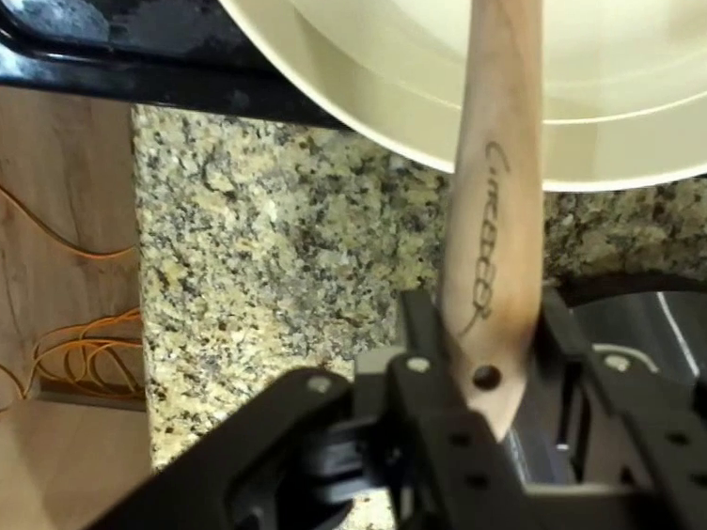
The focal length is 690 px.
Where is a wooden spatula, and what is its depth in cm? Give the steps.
Pixel: (490, 296)
Edges: (452, 178), (540, 187)
Size in pixels = √((540 - 452)² + (187 - 178)²) = 88 px
True size ≈ 2.0 cm
Distance from the camera = focal length · true size / size in pixels = 690 · 2.0 / 88 = 15.7 cm
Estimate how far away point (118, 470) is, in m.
1.52
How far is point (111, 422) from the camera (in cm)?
163.4
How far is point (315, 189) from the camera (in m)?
0.40
